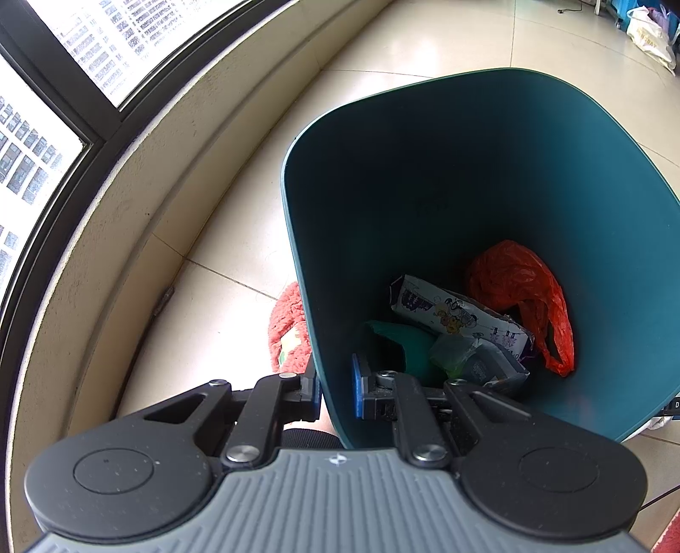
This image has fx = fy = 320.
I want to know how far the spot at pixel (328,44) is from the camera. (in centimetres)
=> The depth is 67.6 centimetres.
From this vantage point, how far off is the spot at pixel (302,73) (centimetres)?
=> Maybe 64.5 centimetres.
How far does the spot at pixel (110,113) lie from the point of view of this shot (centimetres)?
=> 34.8 centimetres.
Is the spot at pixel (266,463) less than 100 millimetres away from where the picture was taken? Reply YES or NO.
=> YES
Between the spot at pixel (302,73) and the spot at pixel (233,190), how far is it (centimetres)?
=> It comes to 35.4 centimetres.
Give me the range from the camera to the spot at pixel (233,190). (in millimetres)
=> It's 582 millimetres away.
